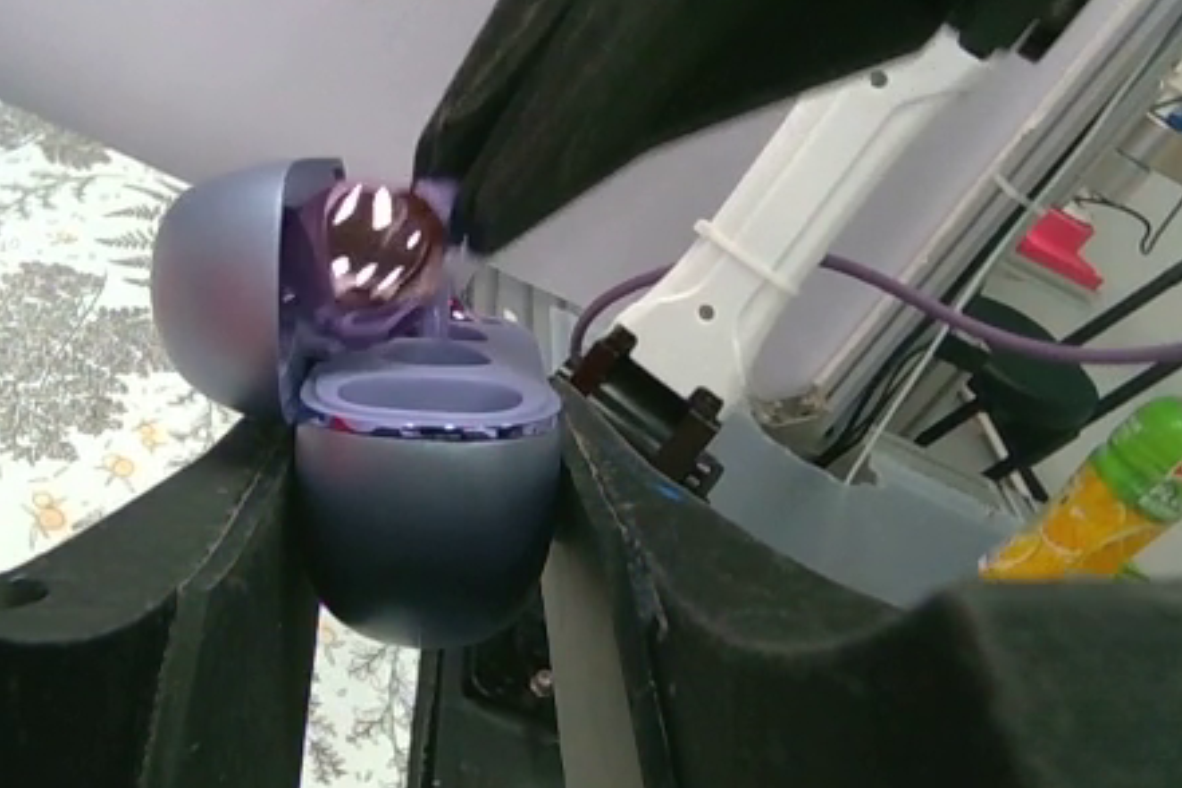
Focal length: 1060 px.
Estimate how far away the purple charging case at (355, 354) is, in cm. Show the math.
Physical size ≈ 5.2 cm
Edges: (240, 173), (517, 610)
Size in the image = sqrt((517 - 240)^2 + (610 - 173)^2) = 517 px
Distance from the camera = focal length * physical size / size in the image = 1060 * 5.2 / 517 = 10.7 cm
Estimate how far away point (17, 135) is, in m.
0.68
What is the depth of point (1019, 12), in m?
0.14
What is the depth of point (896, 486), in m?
0.83
